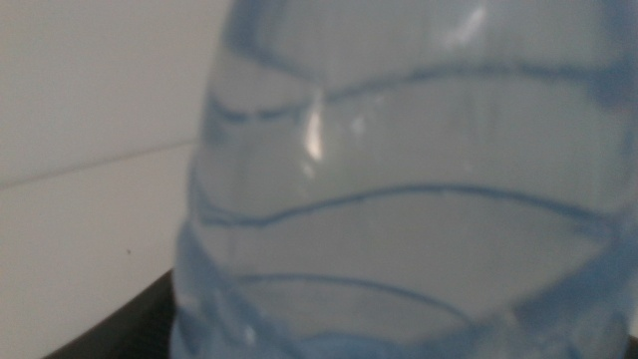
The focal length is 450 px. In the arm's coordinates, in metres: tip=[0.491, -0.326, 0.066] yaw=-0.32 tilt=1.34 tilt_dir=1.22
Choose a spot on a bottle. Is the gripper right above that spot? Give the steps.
Bottle: pixel (399, 189)
Going straight down, the gripper lands at: (327, 337)
Offset right in the picture ≈ 0.053 m
Offset up in the picture ≈ 0.144 m
Picture right, in the arm's axes = (cos(yaw), sin(yaw)) = (cos(-0.32), sin(-0.32)) = (0.949, -0.315)
Picture up, in the arm's axes = (-sin(yaw), cos(yaw)) = (0.315, 0.949)
Move = offset right × picture right + offset up × picture up = 0.053 × (0.949, -0.315) + 0.144 × (0.315, 0.949) = (0.096, 0.120) m
New position = tip + move = (0.491, -0.326) + (0.096, 0.120) = (0.587, -0.206) m
Length of the move = √(0.096² + 0.120²) = 0.154 m
Lined up (within 0.02 m)? 0.154 ≥ 0.02, so no
